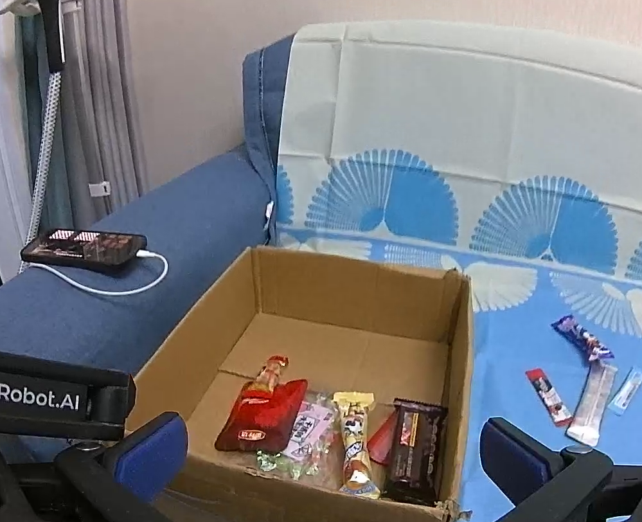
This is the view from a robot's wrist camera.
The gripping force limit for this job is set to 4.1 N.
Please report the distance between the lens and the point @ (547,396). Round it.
21 inches
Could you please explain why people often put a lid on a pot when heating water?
A lid keeps the heat in, so the water boils faster.
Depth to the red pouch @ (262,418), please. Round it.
18 inches
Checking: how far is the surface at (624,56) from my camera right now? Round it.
26 inches
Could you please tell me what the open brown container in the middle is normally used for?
A cardboard box is normally used for storing or carrying things.
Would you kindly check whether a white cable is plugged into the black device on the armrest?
Yes, it is plugged in.
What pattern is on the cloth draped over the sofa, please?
Fan-like shapes in blue and white
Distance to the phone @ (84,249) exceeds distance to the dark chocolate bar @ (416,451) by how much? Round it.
5 inches
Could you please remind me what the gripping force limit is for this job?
4.1 N
